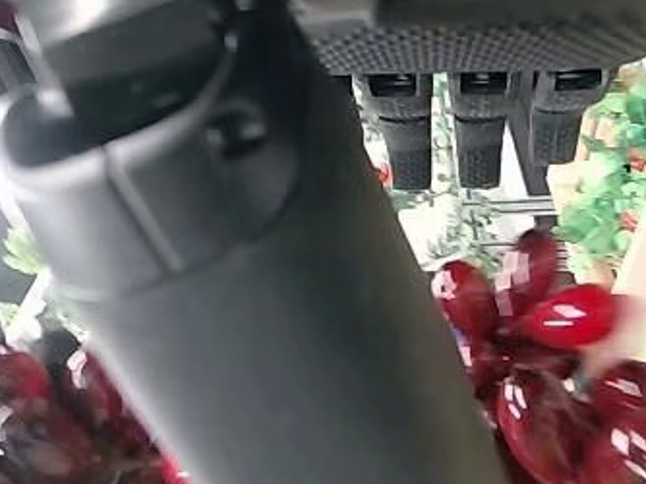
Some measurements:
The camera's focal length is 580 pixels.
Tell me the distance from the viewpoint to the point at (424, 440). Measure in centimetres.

Approx. 7.1 cm

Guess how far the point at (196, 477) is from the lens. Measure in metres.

Approx. 0.070 m

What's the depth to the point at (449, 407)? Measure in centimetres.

Approx. 7.4 cm

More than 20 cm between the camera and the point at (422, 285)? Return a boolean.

False

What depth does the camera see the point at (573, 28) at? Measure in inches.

Approx. 2.7 in

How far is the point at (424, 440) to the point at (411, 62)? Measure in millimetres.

Approx. 54 mm

